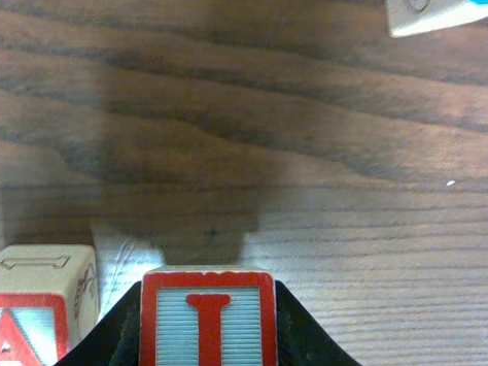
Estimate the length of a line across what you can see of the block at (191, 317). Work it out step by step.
Real size ≈ 3.0 cm
Edges: (141, 317), (275, 317)
Size in pixels = 275 - 141 = 134 px
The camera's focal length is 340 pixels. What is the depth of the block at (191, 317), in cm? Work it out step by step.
Depth = focal length * real size / size in pixels = 340 * 3.0 / 134 = 7.6 cm
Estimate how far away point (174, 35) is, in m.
0.098
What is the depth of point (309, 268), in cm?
11.7
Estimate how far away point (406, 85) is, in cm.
10.6
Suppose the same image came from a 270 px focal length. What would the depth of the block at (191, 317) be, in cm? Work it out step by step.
Depth = focal length * real size / size in pixels = 270 * 3.0 / 134 = 6.0 cm
